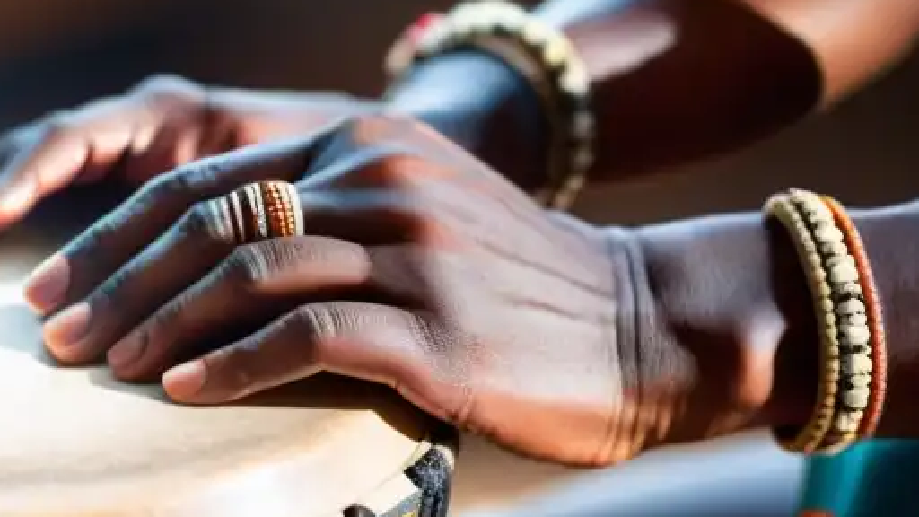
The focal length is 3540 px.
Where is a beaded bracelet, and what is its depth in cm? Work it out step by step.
Location: (835, 322)
Edge pixels: (817, 192), (849, 446)
Apparent size = √((849 - 817)² + (446 - 192)²) = 256 px
True size ≈ 7.9 cm
Distance = focal length × true size / apparent size = 3540 × 7.9 / 256 = 109.2 cm
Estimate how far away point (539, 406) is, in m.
1.08
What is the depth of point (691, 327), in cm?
109.7
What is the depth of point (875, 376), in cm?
109.4
